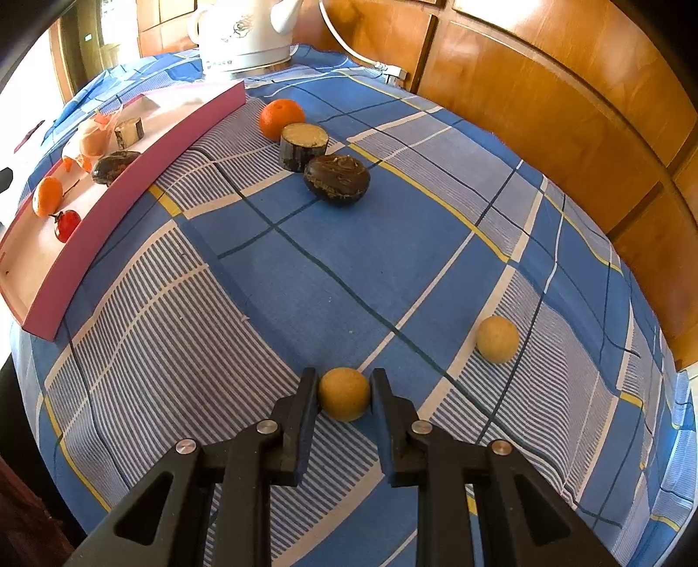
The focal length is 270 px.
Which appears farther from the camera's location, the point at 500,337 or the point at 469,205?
the point at 469,205

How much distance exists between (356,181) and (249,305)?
10.2 cm

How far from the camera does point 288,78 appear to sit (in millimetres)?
264

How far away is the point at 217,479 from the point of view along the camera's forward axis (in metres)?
0.062

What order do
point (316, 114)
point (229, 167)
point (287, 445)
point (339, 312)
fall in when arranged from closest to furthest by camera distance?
point (287, 445), point (339, 312), point (229, 167), point (316, 114)

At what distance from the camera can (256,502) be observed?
0.048m

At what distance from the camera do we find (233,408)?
0.110 metres

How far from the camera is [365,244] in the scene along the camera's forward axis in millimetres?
161

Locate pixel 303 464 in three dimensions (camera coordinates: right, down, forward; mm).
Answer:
(-12, 49, 72)

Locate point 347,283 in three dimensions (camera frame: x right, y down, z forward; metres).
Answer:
(0.002, -0.012, 0.147)

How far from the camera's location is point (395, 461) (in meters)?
0.068

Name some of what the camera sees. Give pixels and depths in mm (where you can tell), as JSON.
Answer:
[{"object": "little red fruit", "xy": [66, 223]}, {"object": "tabletop", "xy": [331, 244], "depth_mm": 157}, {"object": "dark fruit", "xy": [337, 179], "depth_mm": 157}, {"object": "small tan fruit", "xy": [344, 394], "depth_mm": 105}, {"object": "cut stub", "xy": [302, 145], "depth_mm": 161}]

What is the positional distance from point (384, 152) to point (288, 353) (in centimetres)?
18.6

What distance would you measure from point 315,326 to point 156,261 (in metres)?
0.096

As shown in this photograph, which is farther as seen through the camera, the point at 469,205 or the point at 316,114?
the point at 316,114

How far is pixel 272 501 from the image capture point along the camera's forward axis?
9.3cm

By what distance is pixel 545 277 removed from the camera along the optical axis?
17.3 cm

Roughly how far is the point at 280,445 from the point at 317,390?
3.9 cm
